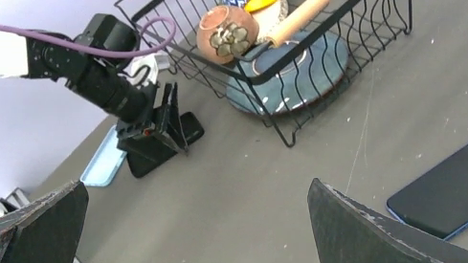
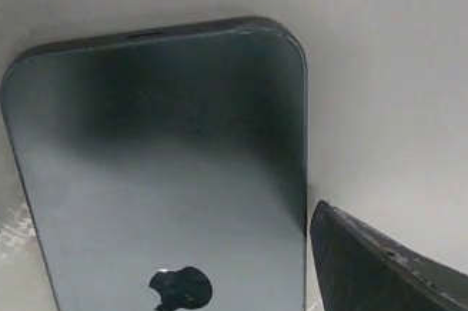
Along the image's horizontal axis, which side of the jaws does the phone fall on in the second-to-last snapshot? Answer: Right.
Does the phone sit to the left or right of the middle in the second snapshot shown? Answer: Left.
